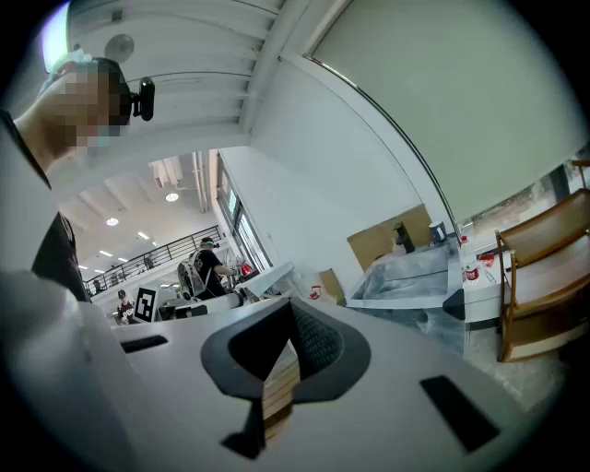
Between pixel [383, 228] and pixel [249, 134], the nearer to the camera turns out to be pixel [383, 228].
Relative to the camera, pixel [372, 122] sits at a depth of 60.9 cm.
The 3D distance between pixel [365, 264] and pixel [383, 228] comes to 34.2 cm.
